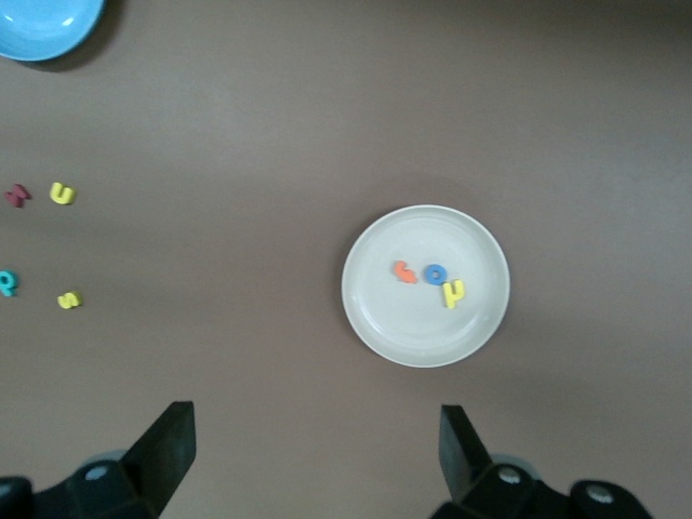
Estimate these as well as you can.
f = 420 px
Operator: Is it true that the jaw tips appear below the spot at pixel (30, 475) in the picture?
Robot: No.
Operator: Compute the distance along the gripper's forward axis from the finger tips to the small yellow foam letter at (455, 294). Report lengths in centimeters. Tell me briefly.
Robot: Around 34.8 centimetres forward.
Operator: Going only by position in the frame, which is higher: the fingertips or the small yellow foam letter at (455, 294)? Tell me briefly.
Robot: In the frame, the small yellow foam letter at (455, 294) appears higher than the fingertips.
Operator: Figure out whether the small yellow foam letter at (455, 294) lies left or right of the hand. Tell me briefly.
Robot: My answer: right.
